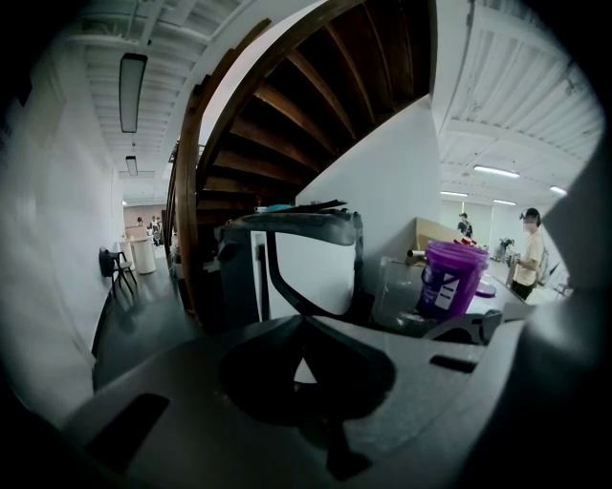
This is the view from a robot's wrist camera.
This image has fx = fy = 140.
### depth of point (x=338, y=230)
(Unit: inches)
Roughly 19.9in.

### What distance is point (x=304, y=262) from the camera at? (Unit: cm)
Roughly 49.8cm.

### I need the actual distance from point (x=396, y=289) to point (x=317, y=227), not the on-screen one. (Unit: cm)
Roughly 32.7cm.

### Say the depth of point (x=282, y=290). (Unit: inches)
Roughly 20.7in.

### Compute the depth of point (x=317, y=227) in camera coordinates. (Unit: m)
Roughly 0.489m.

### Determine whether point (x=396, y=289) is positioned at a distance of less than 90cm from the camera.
Yes.

